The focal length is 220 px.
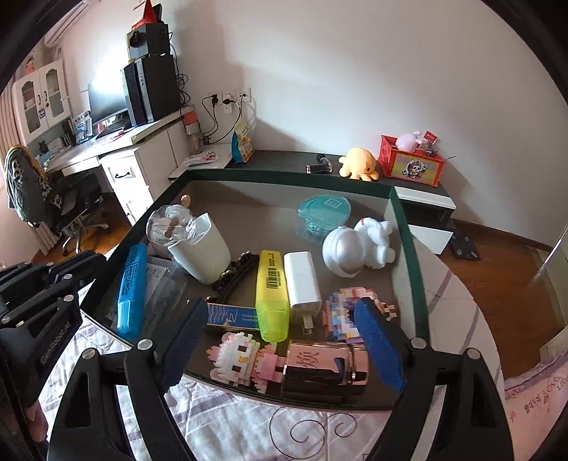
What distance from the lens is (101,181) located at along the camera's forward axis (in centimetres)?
153.9

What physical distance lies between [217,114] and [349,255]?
1205mm

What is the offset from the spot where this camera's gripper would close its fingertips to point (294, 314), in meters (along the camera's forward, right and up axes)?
(0.026, 0.010, -0.016)

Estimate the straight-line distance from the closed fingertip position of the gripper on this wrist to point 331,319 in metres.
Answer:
0.051

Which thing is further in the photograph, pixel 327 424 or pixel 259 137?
pixel 259 137

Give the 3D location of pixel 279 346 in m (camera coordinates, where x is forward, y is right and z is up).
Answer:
(0.151, 0.000, -0.078)

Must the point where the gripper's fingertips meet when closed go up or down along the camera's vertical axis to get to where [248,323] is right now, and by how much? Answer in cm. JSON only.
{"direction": "down", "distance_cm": 2.4}

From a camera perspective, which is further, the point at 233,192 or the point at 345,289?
the point at 233,192

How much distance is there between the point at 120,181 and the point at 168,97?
0.498m

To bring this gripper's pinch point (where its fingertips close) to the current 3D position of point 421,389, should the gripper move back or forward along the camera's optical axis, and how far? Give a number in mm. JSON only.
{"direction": "back", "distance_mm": 84}

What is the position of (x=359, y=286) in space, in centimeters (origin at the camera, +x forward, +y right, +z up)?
(19.5, 7.5, -4.1)

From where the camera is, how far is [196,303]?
0.094 m

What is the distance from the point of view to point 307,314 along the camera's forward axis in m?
0.155

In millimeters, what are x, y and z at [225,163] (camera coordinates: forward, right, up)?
(1012, -270, 396)

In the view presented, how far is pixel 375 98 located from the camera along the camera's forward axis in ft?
2.810

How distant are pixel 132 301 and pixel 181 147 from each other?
1.139 metres

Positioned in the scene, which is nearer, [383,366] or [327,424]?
[383,366]

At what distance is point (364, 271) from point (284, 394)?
0.141 metres

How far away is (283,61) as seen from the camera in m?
0.809

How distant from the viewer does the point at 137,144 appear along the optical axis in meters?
0.749

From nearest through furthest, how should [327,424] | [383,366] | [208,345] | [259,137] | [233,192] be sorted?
[383,366]
[327,424]
[208,345]
[233,192]
[259,137]

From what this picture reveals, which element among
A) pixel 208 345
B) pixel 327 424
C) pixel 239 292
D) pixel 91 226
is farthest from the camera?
pixel 91 226

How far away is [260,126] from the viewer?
1090 mm

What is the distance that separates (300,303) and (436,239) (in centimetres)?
112.5

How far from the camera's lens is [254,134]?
1.131 metres

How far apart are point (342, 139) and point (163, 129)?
36.81 inches

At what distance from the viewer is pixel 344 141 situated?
1.066 m
